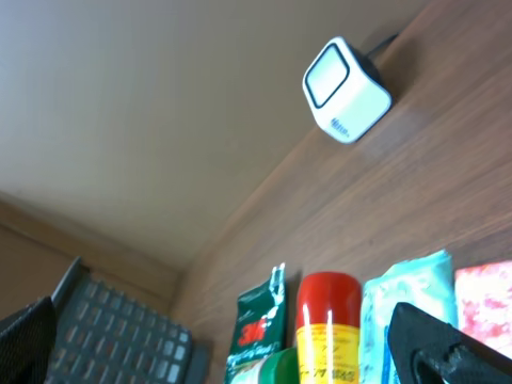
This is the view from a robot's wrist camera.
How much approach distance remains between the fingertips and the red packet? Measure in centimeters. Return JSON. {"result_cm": 7.0}
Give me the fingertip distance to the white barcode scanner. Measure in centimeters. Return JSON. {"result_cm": 41.1}
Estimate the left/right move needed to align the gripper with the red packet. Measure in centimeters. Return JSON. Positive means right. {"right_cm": 15.3}
